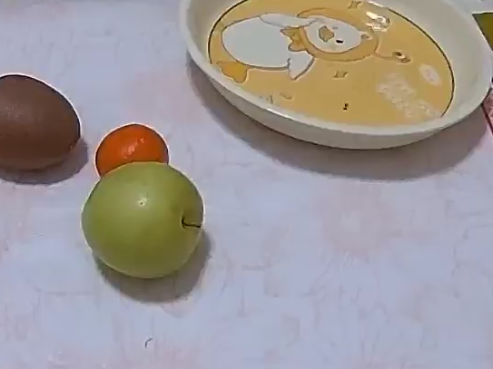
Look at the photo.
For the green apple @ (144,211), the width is 0.053 m.
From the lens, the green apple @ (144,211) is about 0.295 m away.
